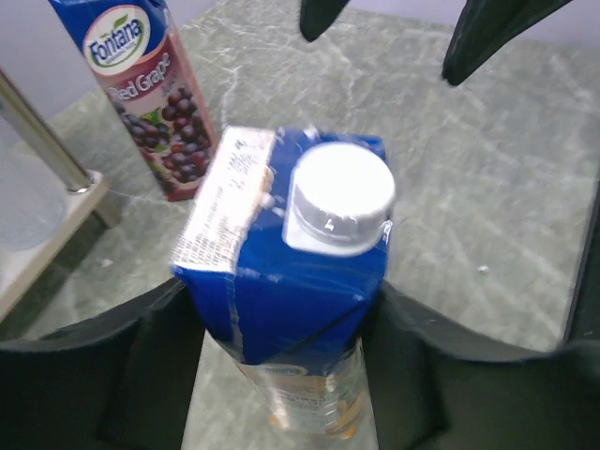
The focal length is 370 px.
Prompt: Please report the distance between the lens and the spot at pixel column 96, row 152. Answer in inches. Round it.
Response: The depth is 20 inches.

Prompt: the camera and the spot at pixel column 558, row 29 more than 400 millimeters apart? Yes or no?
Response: Yes

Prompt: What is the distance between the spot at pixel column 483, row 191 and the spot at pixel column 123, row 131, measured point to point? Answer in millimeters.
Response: About 480 millimeters apart.

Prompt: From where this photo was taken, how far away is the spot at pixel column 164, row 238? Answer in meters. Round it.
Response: Estimated at 0.40 meters.

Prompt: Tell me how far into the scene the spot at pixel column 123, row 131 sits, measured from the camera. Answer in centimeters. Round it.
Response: 52 centimeters from the camera.

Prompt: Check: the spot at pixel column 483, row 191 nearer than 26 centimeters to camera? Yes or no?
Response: No

